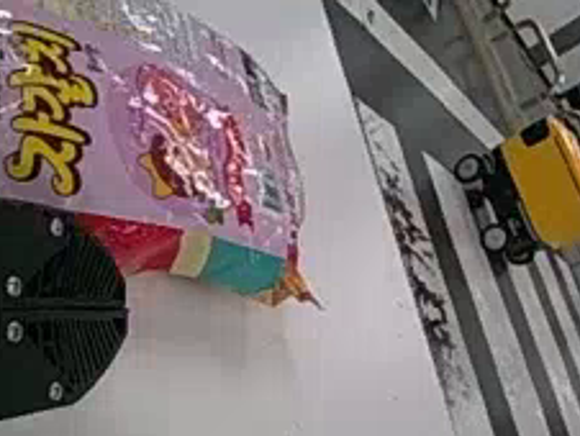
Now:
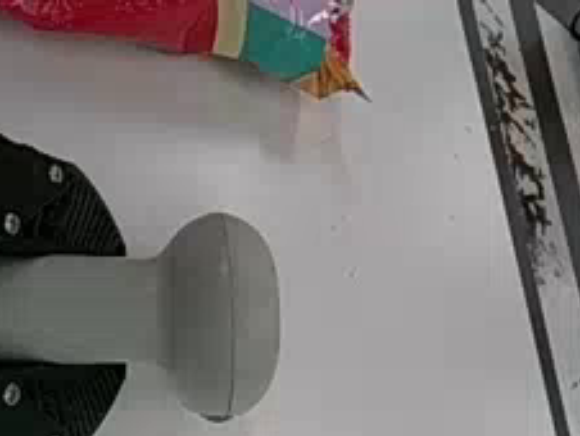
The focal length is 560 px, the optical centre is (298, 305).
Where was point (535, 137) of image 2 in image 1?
[433, 266]
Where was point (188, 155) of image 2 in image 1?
[144, 378]
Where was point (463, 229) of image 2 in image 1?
[405, 408]
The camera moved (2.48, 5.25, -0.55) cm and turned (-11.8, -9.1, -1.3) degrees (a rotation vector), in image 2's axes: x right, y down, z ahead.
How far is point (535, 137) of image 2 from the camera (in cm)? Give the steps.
In image 1: (433, 266)
Lens distortion: small
Corrected for the turn = (433, 266) rotated by (11.8, 9.1, 1.3) degrees = (542, 145)
Parallax in y = 145 - 137 = 8 px, too small to triangulate
Estimated depth: about 254.3 cm
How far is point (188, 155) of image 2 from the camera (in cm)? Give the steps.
In image 1: (144, 378)
Lens distortion: small
Corrected for the turn = (144, 378) rotated by (11.8, 9.1, 1.3) degrees = (237, 259)
Parallax in y = 259 - 155 = 104 px
Pixels from centre = 259 - 305 = -46 px
Depth = (focal length * move down - pixels from centre * move ahead) / parallax = (560 * 5.25 - (-46) * (-0.55)) / 104 = (2940 - 25.3) / 104 = 2914.7 / 104 = 28.0 cm
